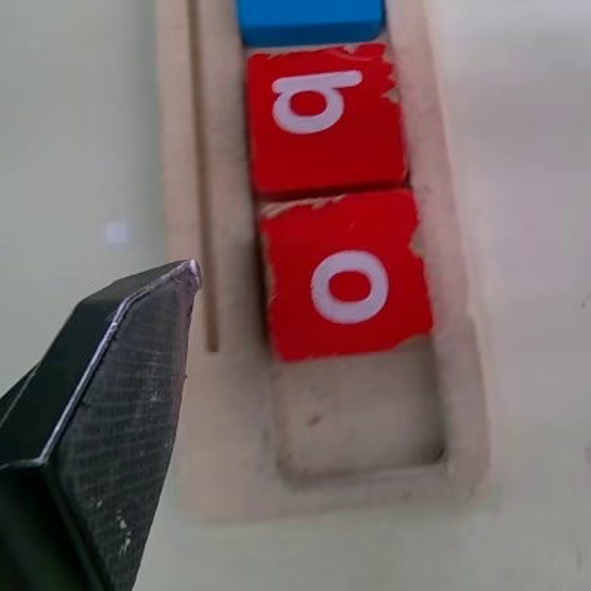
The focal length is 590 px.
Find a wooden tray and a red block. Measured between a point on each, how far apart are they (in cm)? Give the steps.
Wooden tray: at (276, 441), depth ≈ 10.9 cm
Red block: at (344, 266), depth ≈ 10.8 cm
Gap across the image ≈ 3.5 cm
Depth gap = 10.9 - 10.8 = 0.1 cm
Total distance = √(gap across the image² + depth gap²) = √(3.5² + 0.1²) = 3.5 cm
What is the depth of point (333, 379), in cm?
11.3
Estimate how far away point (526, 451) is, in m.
0.111
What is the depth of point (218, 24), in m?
0.128
